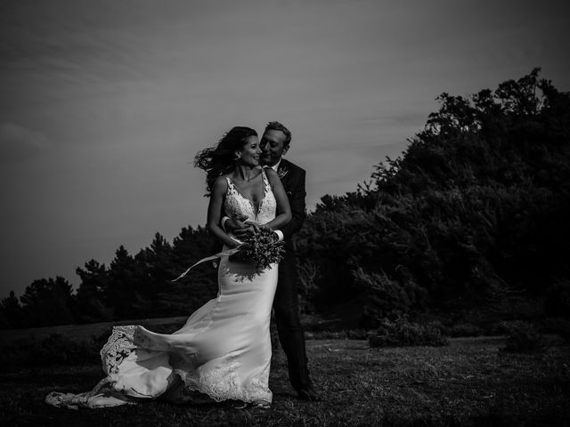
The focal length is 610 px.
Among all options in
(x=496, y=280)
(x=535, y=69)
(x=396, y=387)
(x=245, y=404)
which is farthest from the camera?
(x=535, y=69)

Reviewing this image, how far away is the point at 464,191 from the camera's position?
65.9 feet

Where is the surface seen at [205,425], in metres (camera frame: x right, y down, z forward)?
(-0.64, 1.69, 4.90)

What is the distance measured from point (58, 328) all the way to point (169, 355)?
47.7ft

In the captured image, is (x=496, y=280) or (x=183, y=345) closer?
(x=183, y=345)

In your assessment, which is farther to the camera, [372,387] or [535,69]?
[535,69]

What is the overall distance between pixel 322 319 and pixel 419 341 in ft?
27.6

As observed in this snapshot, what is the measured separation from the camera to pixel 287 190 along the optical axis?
6.61 meters

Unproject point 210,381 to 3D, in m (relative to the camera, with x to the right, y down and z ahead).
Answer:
(-0.68, 1.54, 5.64)

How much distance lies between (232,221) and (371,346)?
6.43 m

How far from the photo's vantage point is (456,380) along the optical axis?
7.02 metres

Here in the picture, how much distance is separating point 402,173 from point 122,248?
14239 mm

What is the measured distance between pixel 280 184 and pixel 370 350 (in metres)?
5.73

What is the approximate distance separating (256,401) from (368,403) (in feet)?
3.40

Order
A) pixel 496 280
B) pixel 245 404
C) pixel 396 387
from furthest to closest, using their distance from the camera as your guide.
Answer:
pixel 496 280 > pixel 396 387 > pixel 245 404

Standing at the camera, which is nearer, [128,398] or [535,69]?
[128,398]

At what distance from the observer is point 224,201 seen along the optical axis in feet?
20.8

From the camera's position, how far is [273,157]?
6695mm

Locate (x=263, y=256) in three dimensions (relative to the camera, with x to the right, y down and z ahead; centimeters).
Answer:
(-21, 41, 583)

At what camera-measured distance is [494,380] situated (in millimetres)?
6973

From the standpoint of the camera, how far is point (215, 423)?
4.98 metres

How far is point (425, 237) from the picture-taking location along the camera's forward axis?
1894 centimetres

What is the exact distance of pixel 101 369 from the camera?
9469 millimetres
